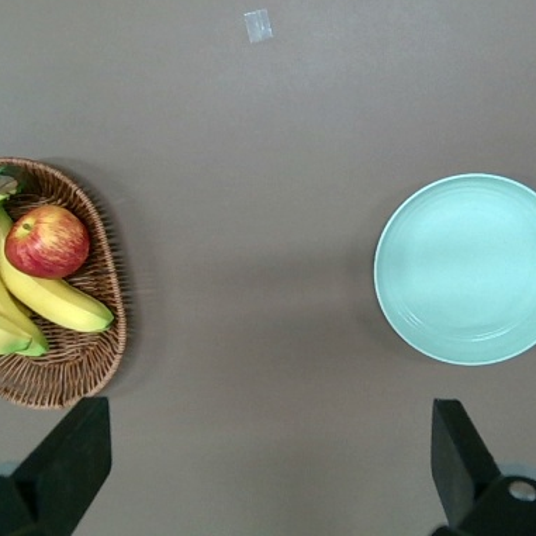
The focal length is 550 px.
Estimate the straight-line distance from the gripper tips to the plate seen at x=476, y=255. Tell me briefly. About 43.9 cm.
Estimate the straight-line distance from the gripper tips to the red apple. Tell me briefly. About 43.7 cm.
